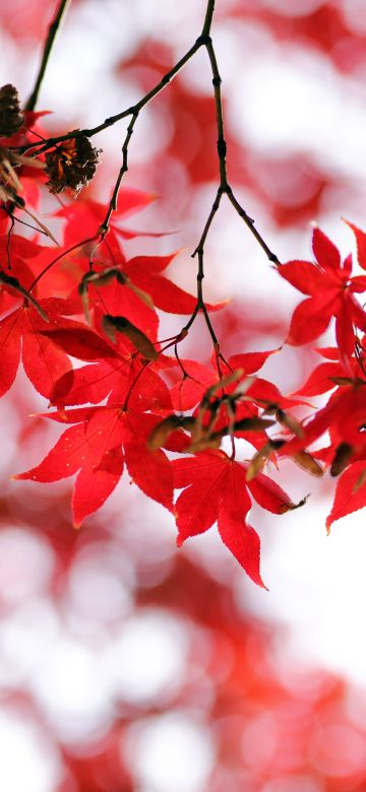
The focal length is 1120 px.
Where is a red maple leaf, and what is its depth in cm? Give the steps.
Location: (104, 458)
Edge pixels: (14, 476), (169, 462)
Apparent size = sqrt((169 - 14)^2 + (476 - 462)^2) = 156 px
Real size: about 5.2 cm
Distance from the camera = focal length * real size / apparent size = 1120 * 5.2 / 156 = 37.3 cm
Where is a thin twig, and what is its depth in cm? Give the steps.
Location: (223, 153)
Edge pixels: (208, 36), (276, 263)
Apparent size = sqrt((276 - 208)^2 + (263 - 36)^2) = 237 px
Real size: about 7.6 cm
Distance from the camera = focal length * real size / apparent size = 1120 * 7.6 / 237 = 35.9 cm
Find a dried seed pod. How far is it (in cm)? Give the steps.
Location: (71, 165)
Edge pixels: (50, 191), (89, 142)
Apparent size = sqrt((89 - 50)^2 + (191 - 142)^2) = 63 px
Real size: about 2.1 cm
Distance from the camera = focal length * real size / apparent size = 1120 * 2.1 / 63 = 37.3 cm
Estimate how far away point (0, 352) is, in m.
0.373
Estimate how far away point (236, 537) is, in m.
0.372
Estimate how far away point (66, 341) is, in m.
0.356
